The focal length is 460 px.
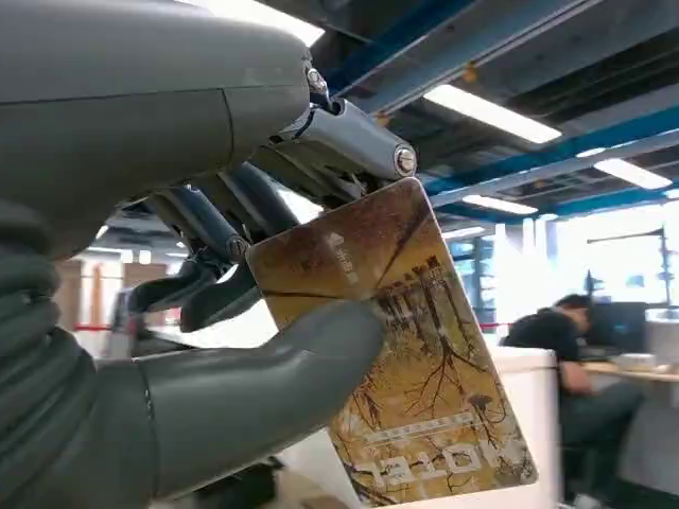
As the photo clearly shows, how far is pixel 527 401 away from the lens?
375 mm

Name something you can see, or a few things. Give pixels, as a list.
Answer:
- card [397,351]

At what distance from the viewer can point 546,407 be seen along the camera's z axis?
386 millimetres

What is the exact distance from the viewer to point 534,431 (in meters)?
0.370

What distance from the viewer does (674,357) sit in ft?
6.477

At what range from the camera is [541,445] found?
1.219 feet

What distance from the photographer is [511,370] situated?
377mm
